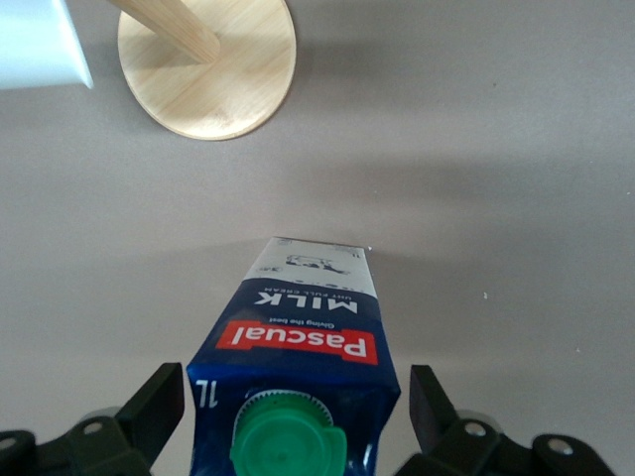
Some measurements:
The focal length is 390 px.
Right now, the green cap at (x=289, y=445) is 50 millimetres from the gripper tips.
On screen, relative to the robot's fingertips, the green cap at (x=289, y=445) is lower.
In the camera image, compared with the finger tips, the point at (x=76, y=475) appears lower.
